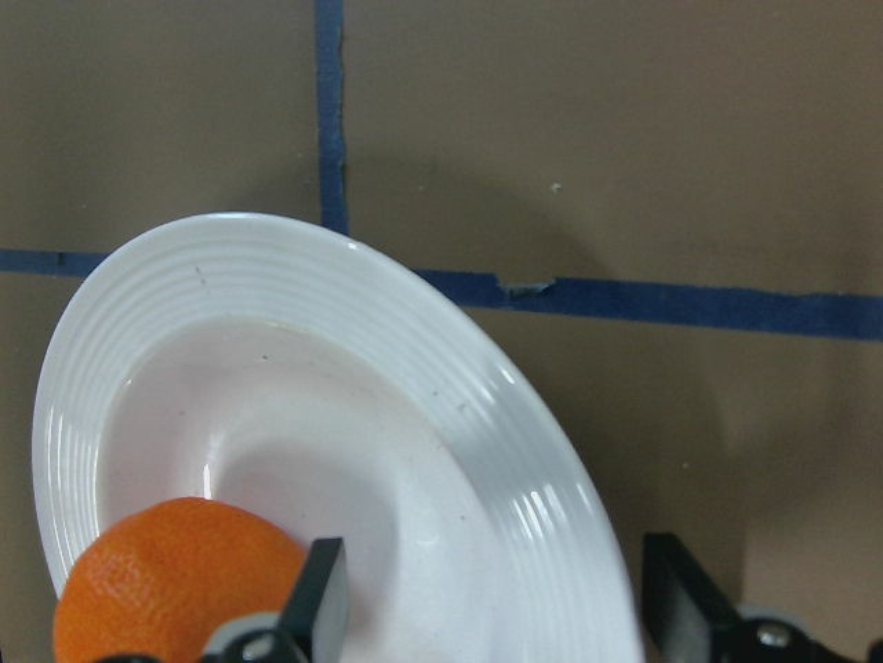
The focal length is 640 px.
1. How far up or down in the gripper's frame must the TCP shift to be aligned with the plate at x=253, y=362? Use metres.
Up by 0.043m.
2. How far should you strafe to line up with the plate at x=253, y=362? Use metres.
Left by 0.072m.
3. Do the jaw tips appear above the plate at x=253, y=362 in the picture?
No.
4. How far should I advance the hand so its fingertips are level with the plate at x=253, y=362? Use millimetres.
~46mm.
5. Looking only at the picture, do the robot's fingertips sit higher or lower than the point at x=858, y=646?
Higher.
